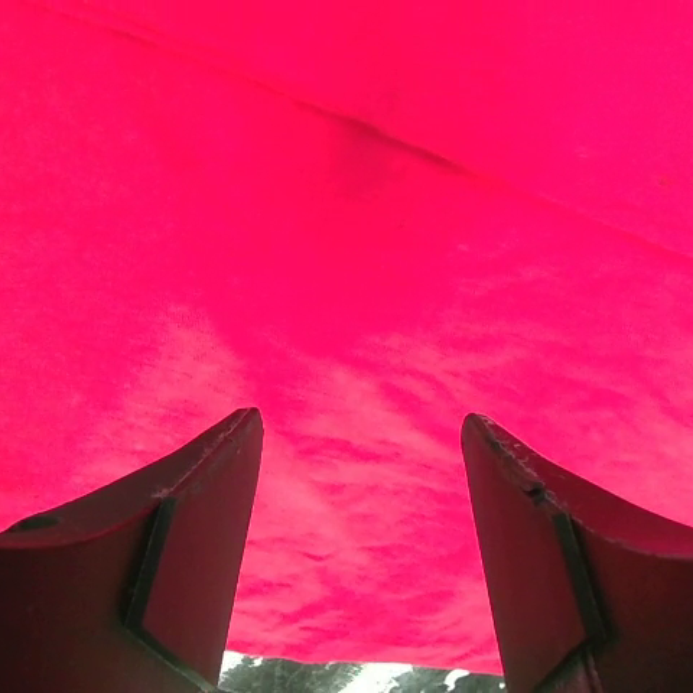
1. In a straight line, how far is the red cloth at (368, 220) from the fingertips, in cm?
7.4
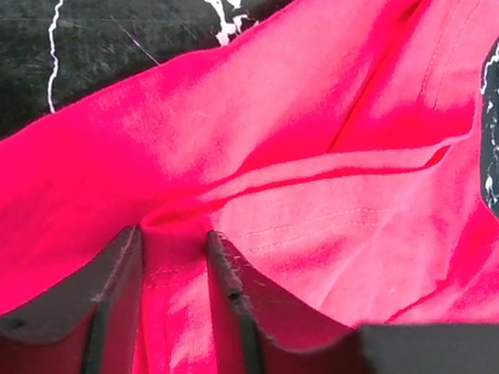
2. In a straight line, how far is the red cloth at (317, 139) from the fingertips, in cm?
6.7
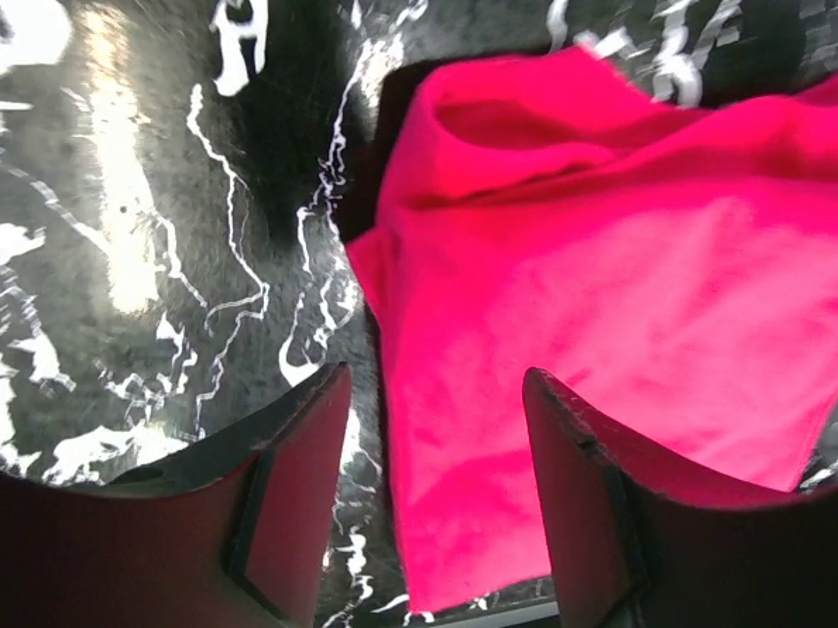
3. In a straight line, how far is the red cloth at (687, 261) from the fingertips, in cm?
10.2
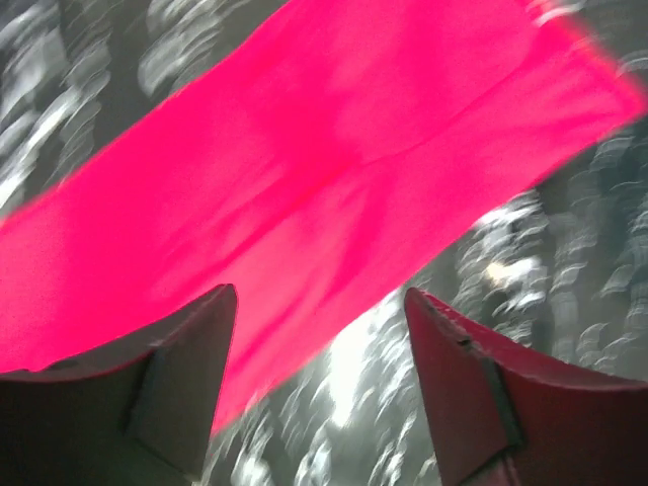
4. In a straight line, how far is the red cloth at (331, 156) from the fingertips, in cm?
18.0
